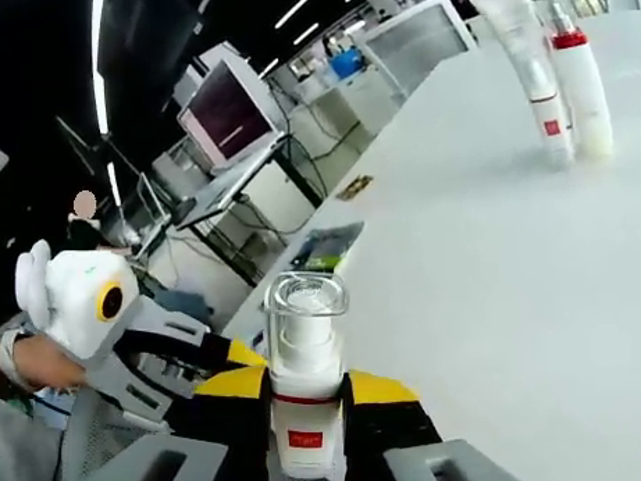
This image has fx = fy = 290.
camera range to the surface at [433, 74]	0.80 m
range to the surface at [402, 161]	0.47 m
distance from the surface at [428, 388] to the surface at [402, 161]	0.38 m
